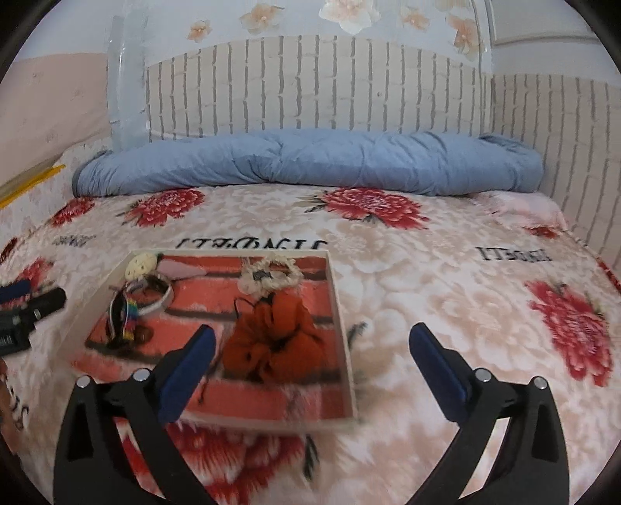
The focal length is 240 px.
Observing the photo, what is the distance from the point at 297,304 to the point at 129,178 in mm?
850

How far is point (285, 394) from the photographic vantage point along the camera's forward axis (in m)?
0.190

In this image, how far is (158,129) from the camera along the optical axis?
37.25 inches

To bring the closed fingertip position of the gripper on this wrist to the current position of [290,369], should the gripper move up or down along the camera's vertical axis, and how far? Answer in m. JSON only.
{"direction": "down", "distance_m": 0.057}

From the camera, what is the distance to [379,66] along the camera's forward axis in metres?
0.803

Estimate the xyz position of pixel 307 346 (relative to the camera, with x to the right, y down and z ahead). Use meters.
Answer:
(-0.004, 0.077, 0.191)

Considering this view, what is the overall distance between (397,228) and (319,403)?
37.7 centimetres

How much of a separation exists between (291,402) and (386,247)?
0.942 feet

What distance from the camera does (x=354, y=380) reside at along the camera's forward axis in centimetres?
20.6

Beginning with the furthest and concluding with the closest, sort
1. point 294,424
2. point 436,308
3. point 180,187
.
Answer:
point 180,187 → point 436,308 → point 294,424

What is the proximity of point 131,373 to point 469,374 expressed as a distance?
286 millimetres

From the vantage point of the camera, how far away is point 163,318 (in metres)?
0.250

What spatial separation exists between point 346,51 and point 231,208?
90.2 centimetres

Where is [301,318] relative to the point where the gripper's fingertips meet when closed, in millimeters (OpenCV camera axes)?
(-10, 20, 77)

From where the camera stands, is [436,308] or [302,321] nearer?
[302,321]

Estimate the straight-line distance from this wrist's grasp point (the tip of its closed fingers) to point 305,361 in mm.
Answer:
76

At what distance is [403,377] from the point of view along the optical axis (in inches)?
7.95

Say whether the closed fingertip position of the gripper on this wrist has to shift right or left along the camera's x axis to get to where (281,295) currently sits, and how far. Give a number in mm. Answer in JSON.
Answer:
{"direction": "left", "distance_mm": 29}

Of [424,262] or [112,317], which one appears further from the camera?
[424,262]

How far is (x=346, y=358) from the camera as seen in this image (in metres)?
0.192

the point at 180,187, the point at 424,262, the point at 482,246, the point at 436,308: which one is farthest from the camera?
the point at 180,187

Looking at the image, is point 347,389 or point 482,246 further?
point 482,246

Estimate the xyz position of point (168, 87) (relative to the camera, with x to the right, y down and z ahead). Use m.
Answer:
(-0.725, -0.849, 0.828)

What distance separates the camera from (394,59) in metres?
0.773

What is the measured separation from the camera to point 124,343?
189mm

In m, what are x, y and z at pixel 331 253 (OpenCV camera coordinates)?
(0.033, -0.002, 0.390)

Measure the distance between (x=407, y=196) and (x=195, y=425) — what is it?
0.705m
